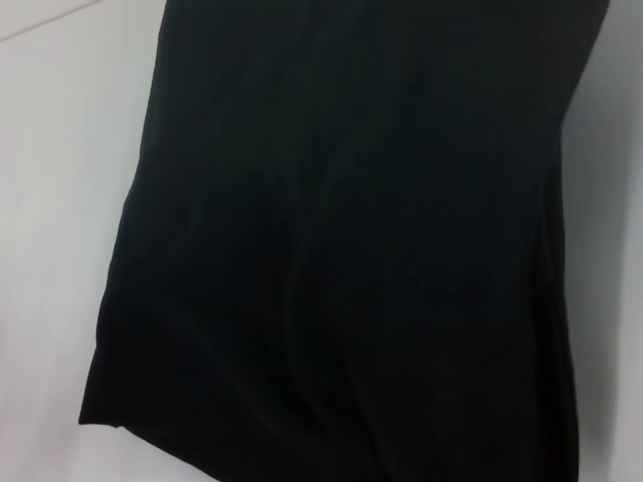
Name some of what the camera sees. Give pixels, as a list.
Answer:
- shirt (353, 251)

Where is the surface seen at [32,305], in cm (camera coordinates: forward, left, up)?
(45.1, 21.6, -4.6)

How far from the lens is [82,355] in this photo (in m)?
0.40

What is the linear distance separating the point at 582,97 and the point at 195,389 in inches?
8.86

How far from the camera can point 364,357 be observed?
0.846 ft

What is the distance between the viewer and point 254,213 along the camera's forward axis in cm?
31.7

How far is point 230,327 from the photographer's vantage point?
307mm

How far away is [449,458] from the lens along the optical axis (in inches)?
9.09

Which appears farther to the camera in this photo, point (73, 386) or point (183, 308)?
point (73, 386)

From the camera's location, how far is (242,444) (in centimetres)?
29.3

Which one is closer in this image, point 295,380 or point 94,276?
point 295,380

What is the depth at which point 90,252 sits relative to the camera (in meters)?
0.42

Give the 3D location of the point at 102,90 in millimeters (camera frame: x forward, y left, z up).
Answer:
(466, 171, 115)

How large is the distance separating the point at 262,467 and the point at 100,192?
0.24 meters

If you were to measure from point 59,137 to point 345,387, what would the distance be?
13.68 inches

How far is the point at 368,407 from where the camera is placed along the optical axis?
25.2 cm

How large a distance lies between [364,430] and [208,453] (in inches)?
3.71

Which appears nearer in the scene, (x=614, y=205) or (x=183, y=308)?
(x=614, y=205)
